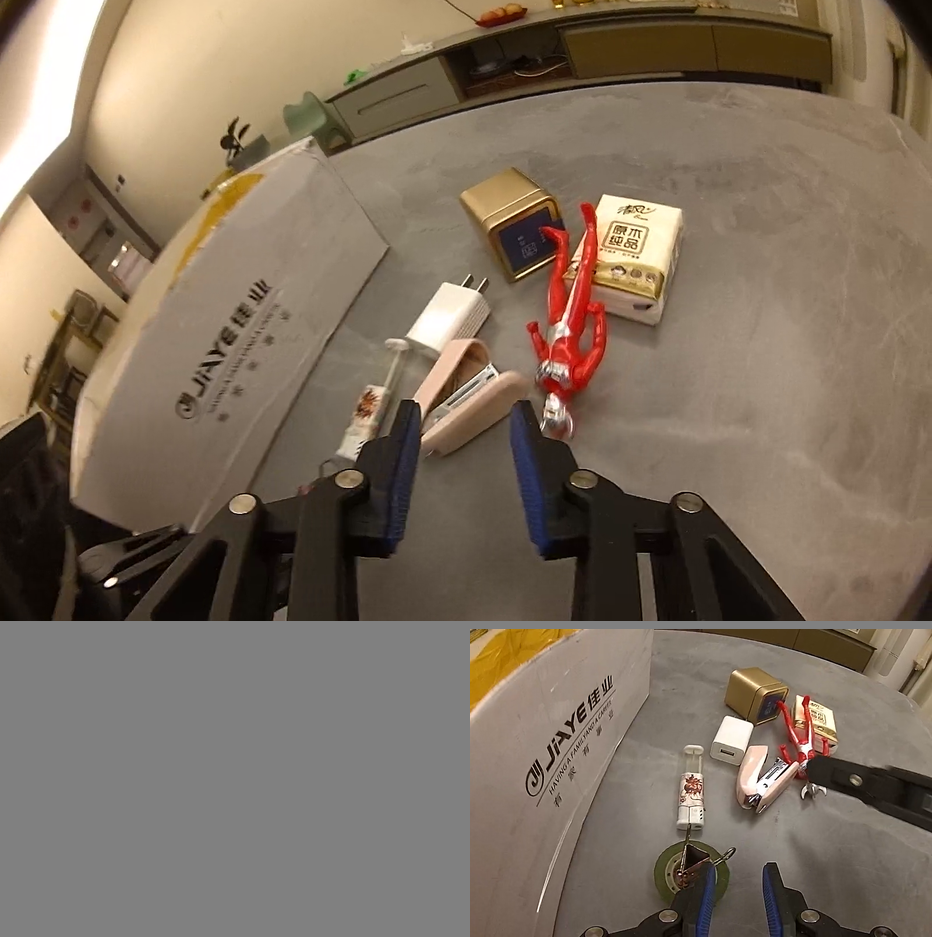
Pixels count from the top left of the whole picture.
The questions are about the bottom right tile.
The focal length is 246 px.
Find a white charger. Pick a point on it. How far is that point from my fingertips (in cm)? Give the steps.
Where the fingertips would meet: at (737, 869), depth ≈ 13.1 cm
White charger: at (732, 740), depth ≈ 21.3 cm
Ahead = object depth - fingertip depth = 21.3 - 13.1 = 8.2 cm
Right of the fingertips ≈ -0.4 cm
Down from the fingertips ≈ -9.2 cm
Total distance = √(ahead² + right² + down²) = √(8.2² + (-0.4)² + (-9.2)²) = 12.3 cm
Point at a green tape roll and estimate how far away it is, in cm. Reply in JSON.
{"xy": [668, 878], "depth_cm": 14.2}
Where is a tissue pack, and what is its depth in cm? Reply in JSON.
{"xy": [818, 720], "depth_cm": 26.0}
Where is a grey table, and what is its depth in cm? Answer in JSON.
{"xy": [838, 855], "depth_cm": 19.6}
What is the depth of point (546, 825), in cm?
10.7
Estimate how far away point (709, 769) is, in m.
0.216
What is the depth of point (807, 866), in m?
0.184
